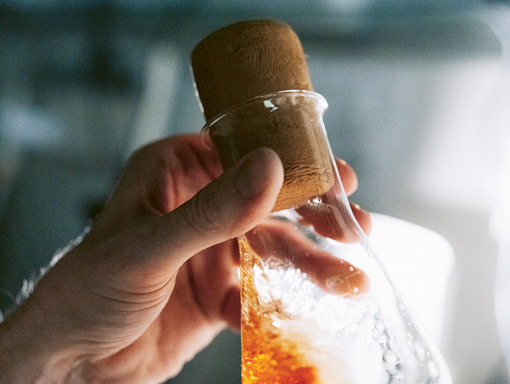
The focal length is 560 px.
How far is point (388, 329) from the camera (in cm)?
17.3
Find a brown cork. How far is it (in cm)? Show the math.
Position in the image: (251, 126)
Edge pixels: (224, 27), (311, 197)
Size in the image = √((311 − 224)² + (197 − 27)²) = 191 px
Actual size ≈ 6.0 cm
Distance from the camera = focal length × actual size / size in the image = 560 × 6.0 / 191 = 17.6 cm
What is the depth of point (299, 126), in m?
0.17
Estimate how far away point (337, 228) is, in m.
0.18
